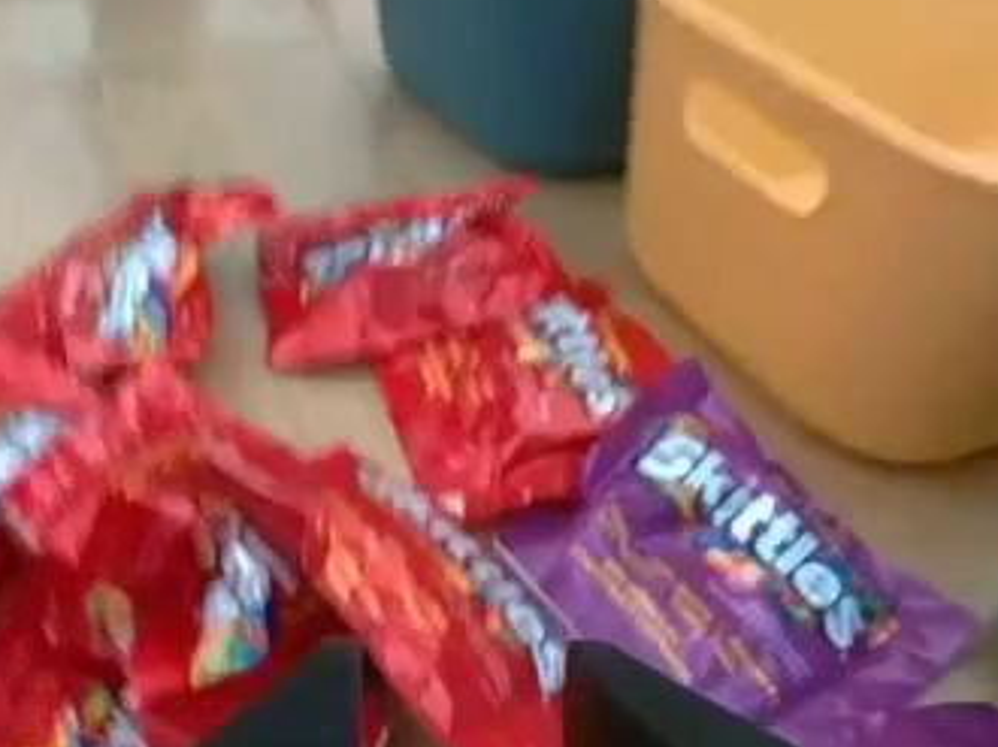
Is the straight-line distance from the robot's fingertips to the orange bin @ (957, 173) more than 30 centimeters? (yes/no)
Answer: no
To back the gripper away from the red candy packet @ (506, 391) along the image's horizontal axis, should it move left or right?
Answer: left
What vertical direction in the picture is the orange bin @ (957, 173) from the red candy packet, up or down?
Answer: up
